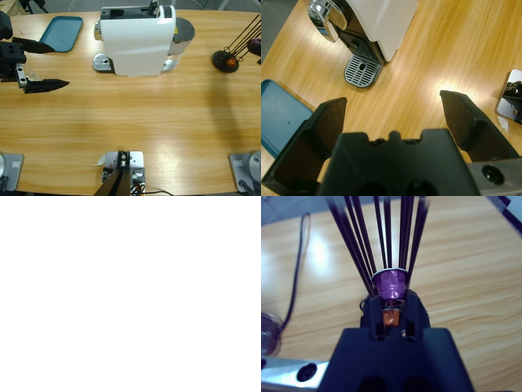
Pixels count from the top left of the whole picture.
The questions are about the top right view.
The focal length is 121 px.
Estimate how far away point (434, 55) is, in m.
0.309
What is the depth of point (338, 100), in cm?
10.5
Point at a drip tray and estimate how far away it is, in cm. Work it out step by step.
Pixel: (361, 71)
Edges: (354, 85), (366, 58)
Apparent span = √((366 - 354)² + (85 - 58)²) = 30 px
Actual span ≈ 7.6 cm
Distance from the camera = focal length × actual span / apparent span = 121 × 7.6 / 30 = 30.7 cm
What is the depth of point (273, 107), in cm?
35.9
